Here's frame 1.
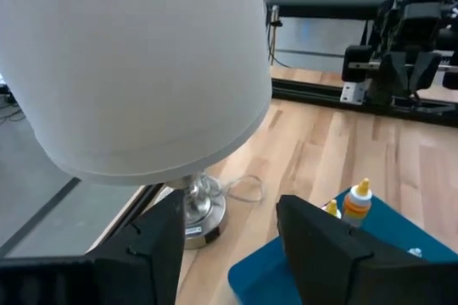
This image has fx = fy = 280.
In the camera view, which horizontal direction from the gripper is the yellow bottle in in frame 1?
right
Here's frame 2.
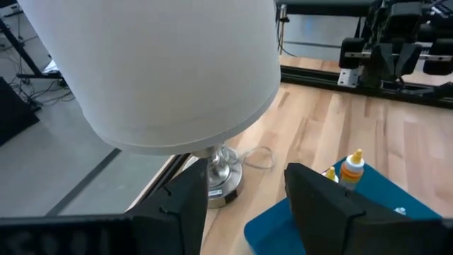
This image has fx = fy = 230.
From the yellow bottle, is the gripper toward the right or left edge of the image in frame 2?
left
